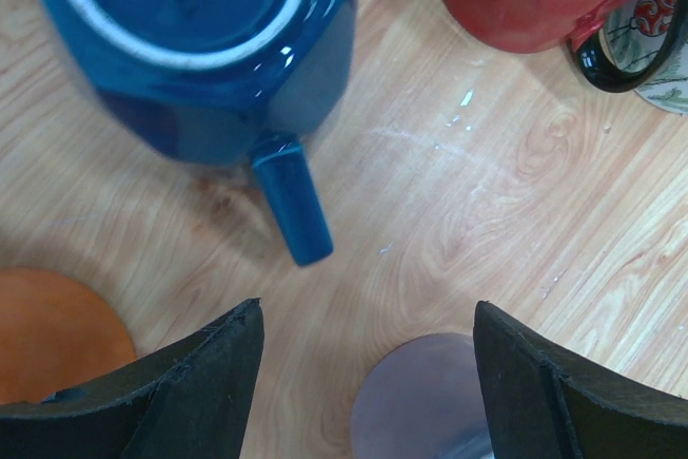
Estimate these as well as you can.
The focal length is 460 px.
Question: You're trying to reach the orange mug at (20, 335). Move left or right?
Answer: Pretty sure it's left.

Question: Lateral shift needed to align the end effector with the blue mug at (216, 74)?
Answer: My estimate is 3 centimetres to the left.

